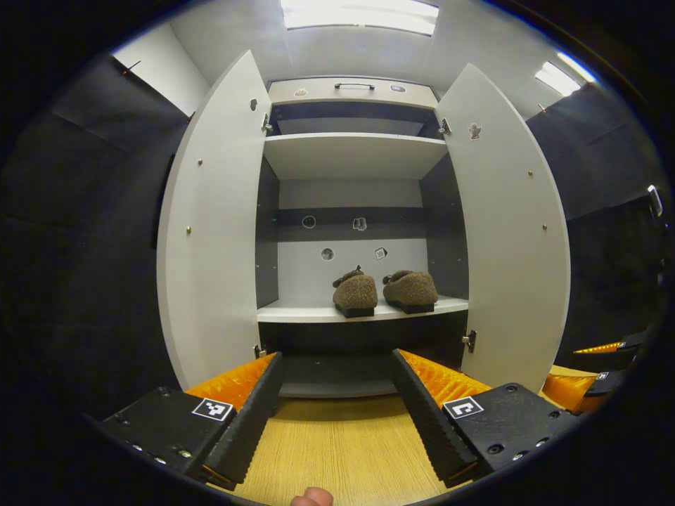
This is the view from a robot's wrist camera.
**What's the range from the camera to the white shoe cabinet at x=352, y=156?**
22 inches

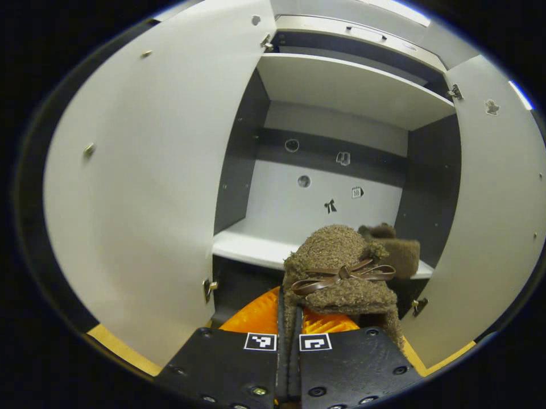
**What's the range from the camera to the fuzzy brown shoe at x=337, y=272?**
4 inches

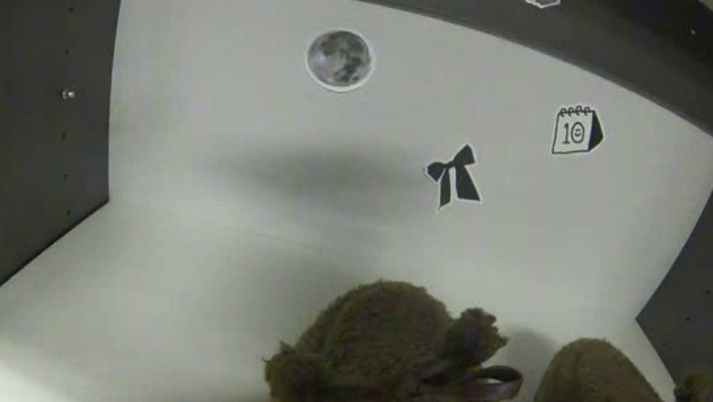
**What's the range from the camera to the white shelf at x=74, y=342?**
7 inches

